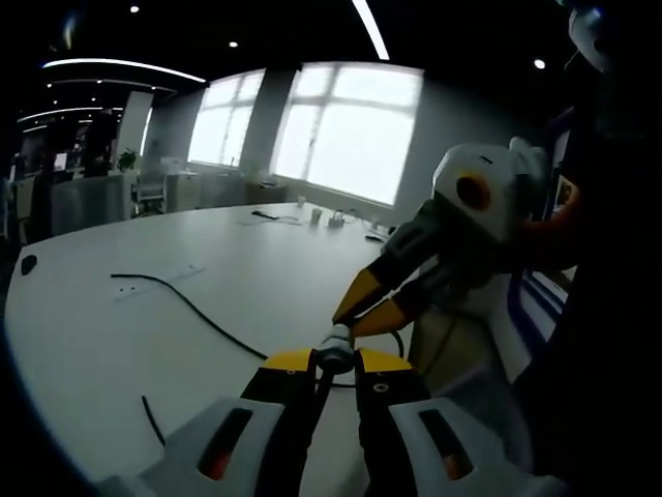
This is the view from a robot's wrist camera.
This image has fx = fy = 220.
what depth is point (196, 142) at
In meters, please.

approx. 3.505m

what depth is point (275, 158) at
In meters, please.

approx. 2.880m

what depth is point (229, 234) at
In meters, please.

approx. 0.870m

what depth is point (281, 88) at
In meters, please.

approx. 2.561m

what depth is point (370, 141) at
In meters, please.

approx. 2.360m

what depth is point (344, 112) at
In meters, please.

approx. 2.389m

